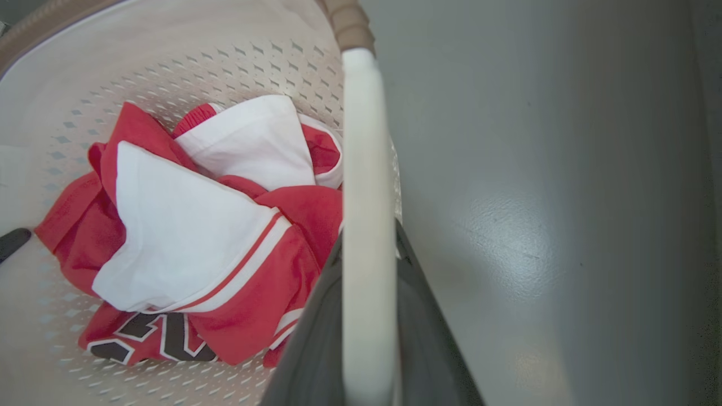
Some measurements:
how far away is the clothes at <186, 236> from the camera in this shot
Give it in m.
0.172 m from the camera.

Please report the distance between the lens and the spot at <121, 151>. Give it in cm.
16.6 cm.

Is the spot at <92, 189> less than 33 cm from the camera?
Yes

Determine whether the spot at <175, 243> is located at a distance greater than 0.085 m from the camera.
Yes

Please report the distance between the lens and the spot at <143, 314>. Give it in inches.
Approximately 7.5 in.

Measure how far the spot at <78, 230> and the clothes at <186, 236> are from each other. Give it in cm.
8.9 cm or so.

